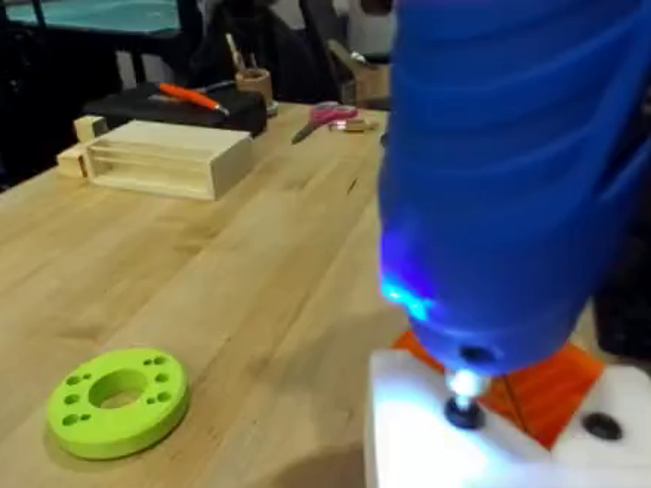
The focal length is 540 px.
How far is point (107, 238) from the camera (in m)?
0.580
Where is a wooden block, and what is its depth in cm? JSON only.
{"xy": [187, 161], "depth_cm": 65.0}
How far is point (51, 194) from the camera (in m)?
0.677
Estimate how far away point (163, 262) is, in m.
0.538
